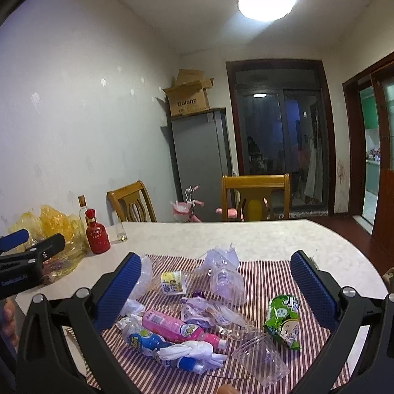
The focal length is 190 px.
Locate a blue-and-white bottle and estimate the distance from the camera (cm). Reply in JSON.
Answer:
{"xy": [150, 341], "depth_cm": 24.9}

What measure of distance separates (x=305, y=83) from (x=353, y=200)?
6.297 feet

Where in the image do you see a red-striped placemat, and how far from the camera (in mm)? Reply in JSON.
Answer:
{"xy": [269, 272], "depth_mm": 467}

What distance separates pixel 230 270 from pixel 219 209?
1.358m

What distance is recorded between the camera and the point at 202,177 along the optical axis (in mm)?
2010

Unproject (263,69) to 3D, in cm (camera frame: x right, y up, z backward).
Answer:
(93.8, 194.3, -218.8)

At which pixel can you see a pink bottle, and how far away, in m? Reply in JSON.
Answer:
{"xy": [172, 327], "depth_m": 0.286}

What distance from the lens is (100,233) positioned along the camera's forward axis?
2.325ft

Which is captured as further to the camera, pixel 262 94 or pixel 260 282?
pixel 262 94

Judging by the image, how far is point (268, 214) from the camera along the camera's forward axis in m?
1.001

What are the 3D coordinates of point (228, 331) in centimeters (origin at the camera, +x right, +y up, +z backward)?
(5.3, -25.9, -28.6)

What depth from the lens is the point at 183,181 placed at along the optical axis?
2092 mm

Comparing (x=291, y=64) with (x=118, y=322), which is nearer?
(x=118, y=322)

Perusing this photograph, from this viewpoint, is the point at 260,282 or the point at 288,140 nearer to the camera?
the point at 260,282

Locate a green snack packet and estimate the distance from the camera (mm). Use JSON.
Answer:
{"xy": [284, 321], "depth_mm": 245}

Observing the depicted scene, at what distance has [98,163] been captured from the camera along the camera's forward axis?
1077mm

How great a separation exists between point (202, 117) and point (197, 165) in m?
0.528

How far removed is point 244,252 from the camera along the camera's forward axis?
599 millimetres

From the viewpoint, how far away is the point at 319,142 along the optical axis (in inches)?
91.33

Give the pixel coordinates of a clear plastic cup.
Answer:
(260, 358)

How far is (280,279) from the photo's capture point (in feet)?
1.399

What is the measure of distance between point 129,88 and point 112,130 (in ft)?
1.524
